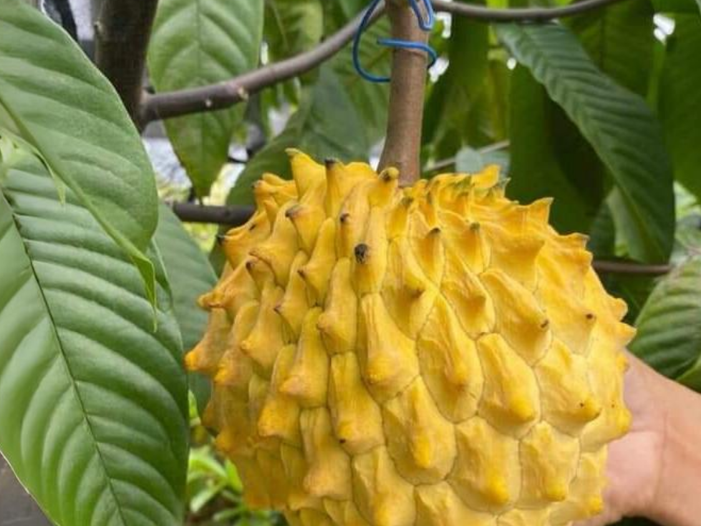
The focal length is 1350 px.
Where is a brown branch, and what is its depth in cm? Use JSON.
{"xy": [246, 80], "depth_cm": 71.2}
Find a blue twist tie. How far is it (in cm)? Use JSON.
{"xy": [395, 43], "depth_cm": 57.2}
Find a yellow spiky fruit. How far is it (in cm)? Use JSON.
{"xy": [418, 396], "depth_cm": 55.7}
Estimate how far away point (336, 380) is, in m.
0.566
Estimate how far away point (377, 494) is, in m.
0.562
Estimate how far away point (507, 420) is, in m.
0.556
